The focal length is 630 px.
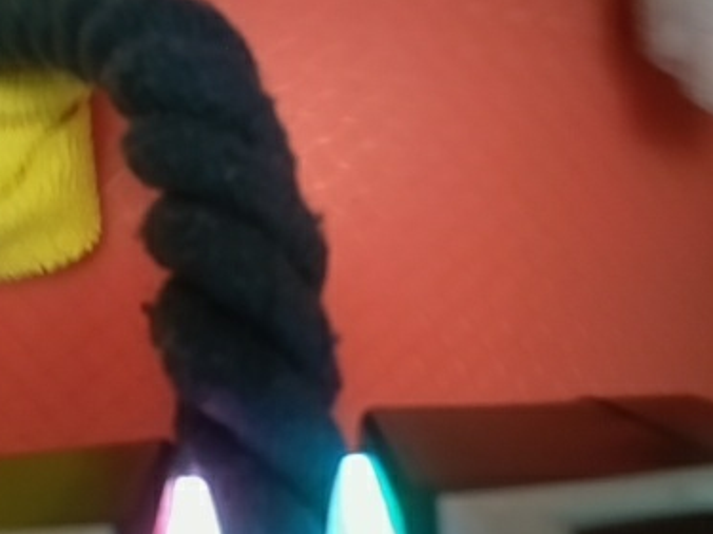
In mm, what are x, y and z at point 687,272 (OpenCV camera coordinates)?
(91, 2, 180)

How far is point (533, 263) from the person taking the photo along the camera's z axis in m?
0.169

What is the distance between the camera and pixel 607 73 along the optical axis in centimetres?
16.9

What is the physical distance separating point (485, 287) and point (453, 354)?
19mm

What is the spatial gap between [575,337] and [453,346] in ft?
0.112

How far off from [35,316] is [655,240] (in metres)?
0.162

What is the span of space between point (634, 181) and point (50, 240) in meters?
0.150

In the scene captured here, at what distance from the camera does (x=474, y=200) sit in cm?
16.4

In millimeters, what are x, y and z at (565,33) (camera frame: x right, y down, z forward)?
(54, -60, 166)

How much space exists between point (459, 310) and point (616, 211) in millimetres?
50

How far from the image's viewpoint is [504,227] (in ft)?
0.546

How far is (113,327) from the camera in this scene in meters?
0.147

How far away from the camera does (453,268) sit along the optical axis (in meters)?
0.165

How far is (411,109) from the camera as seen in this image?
0.520ft

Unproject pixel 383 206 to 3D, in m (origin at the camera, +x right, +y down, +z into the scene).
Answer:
(0.007, -0.015, 0.159)

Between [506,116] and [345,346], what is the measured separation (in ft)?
0.234

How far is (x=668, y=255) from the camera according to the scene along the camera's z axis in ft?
0.584

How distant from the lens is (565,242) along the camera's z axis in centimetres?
17.1
